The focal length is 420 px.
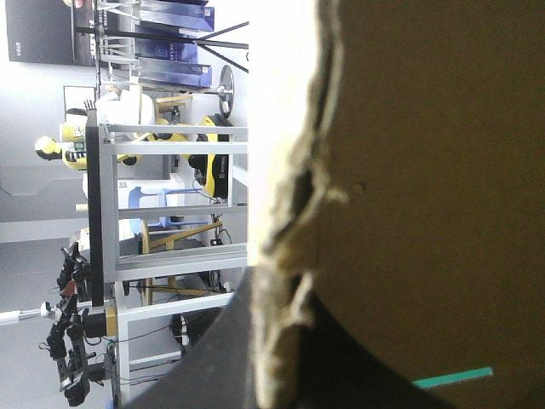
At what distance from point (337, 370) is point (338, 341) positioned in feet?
0.03

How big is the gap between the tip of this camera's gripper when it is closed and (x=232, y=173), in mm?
3278

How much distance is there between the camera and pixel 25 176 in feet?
15.17

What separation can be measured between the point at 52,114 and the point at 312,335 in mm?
5328

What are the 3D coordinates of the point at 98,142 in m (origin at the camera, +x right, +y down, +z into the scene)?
(-0.651, -0.154, 1.614)

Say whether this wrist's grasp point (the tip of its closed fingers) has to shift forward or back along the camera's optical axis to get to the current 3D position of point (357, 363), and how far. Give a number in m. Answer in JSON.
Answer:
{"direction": "back", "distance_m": 0.051}

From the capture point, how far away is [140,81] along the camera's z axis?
2174 millimetres

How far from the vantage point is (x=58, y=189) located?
4728mm

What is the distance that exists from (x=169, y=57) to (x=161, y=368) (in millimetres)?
1679

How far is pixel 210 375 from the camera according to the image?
0.220ft

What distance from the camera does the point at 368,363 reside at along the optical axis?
70 millimetres

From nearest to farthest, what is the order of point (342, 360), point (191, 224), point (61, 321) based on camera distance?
point (342, 360) < point (61, 321) < point (191, 224)

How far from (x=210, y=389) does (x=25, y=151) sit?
5.30 metres

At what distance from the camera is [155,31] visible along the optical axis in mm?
2132

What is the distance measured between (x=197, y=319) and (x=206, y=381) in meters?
2.38

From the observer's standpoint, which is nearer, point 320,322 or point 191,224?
point 320,322

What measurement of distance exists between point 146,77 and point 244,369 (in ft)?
7.40

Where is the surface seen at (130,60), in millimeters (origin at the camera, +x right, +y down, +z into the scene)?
(-702, -621, 2149)

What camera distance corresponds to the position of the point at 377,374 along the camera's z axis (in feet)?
0.22

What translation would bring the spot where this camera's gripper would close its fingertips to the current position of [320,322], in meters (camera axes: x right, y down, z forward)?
(0.009, -0.004, -0.036)

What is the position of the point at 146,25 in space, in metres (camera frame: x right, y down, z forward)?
(-0.608, -0.782, 2.109)

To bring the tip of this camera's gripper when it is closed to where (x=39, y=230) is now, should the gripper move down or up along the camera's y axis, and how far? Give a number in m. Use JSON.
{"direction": "down", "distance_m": 0.483}

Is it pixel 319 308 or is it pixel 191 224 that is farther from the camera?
pixel 191 224

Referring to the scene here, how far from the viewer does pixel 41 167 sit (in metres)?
4.68

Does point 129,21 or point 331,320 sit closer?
point 331,320

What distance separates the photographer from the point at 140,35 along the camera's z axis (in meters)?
2.08

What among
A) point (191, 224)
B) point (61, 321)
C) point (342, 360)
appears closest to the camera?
point (342, 360)
